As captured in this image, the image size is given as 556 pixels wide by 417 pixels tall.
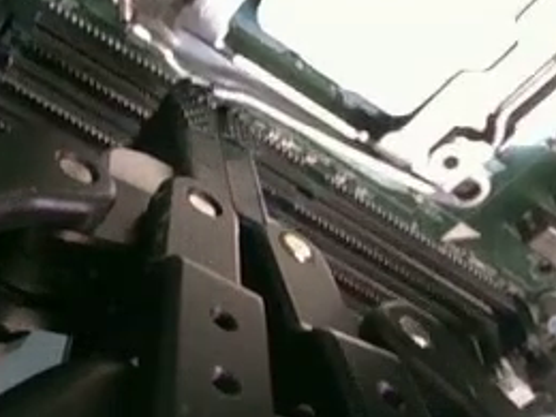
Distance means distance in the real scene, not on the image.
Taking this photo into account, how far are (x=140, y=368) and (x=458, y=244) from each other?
129 mm

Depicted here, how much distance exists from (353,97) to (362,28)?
0.018 m

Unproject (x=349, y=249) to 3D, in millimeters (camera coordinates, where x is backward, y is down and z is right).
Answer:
(-199, 9, 16)

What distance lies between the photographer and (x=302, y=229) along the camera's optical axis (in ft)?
0.637

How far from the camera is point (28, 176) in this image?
100 mm

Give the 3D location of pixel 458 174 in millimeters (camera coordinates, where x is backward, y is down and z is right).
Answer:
(-182, -7, 36)

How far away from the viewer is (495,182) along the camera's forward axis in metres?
0.192

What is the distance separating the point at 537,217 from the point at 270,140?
62 millimetres

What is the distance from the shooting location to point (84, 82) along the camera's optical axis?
16.7 cm

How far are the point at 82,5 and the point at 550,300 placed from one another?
0.418 ft

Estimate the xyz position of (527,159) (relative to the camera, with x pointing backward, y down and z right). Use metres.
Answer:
(-0.189, -0.010, 0.051)

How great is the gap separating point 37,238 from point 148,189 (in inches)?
0.94

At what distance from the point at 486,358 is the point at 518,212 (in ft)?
0.124

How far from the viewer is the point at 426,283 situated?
0.207 metres

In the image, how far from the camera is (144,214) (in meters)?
0.118

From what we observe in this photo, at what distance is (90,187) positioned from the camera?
0.107 meters

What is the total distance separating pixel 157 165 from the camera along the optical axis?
5.16 inches

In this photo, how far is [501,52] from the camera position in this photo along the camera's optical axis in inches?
6.50
